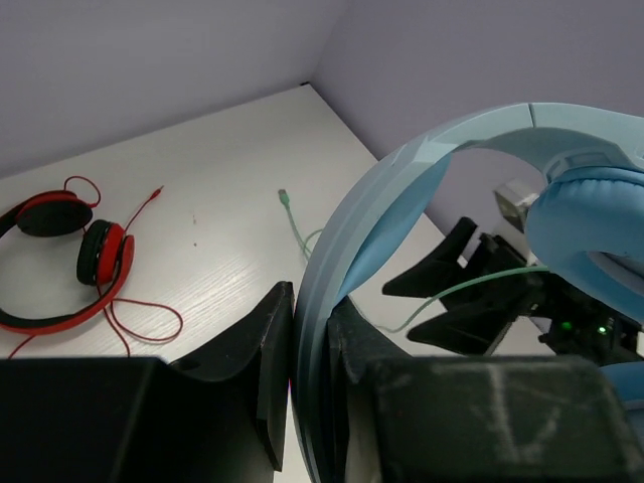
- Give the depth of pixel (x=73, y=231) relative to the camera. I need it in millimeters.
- Roughly 554 millimeters from the viewpoint.
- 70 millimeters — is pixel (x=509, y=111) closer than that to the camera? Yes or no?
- no
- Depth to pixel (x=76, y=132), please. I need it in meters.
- 0.592 meters or so.
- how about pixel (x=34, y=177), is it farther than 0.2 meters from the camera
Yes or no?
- yes
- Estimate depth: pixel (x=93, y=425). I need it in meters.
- I'd estimate 0.030 meters.
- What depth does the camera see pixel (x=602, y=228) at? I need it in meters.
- I'd estimate 0.139 meters.
